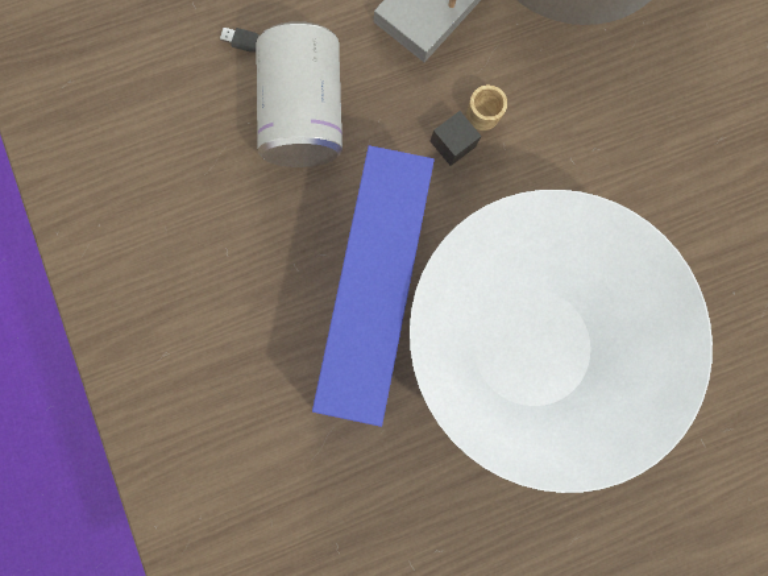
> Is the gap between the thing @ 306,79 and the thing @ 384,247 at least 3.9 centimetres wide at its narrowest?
no
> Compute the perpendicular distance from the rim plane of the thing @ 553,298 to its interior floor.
9.5 centimetres
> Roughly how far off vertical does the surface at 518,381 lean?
90°
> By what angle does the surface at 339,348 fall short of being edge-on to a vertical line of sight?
90°
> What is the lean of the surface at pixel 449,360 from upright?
35°
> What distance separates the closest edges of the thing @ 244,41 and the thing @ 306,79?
1.6 centimetres
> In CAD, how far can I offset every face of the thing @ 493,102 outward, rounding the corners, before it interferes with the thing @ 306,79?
11.6 centimetres
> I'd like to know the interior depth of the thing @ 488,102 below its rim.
2.7 centimetres
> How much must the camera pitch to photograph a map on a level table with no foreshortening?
9°
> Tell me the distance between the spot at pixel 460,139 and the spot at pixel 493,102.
5.9 centimetres
